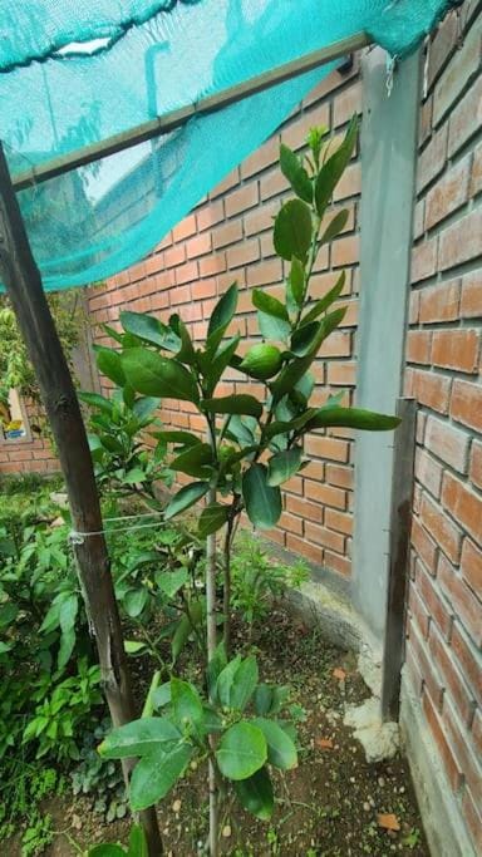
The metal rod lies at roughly 1289 millimeters from the camera.
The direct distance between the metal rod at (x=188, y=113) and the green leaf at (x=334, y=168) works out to 598 millimeters.
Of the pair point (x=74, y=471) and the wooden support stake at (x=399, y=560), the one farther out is the wooden support stake at (x=399, y=560).
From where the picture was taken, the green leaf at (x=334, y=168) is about 914 millimeters away.
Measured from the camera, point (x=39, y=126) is 1312 millimeters away.
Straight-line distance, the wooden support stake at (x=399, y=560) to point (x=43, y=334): 1140 millimeters.
